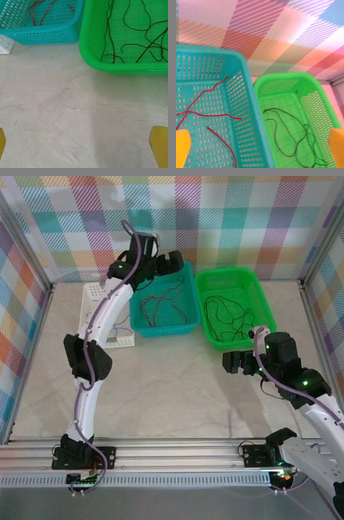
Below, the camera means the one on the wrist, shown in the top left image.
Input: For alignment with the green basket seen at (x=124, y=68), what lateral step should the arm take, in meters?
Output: Measured sideways from the fingers, the position of the green basket seen at (x=124, y=68) is 0.079 meters to the right.
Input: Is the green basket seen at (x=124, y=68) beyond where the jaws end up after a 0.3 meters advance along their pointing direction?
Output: Nope
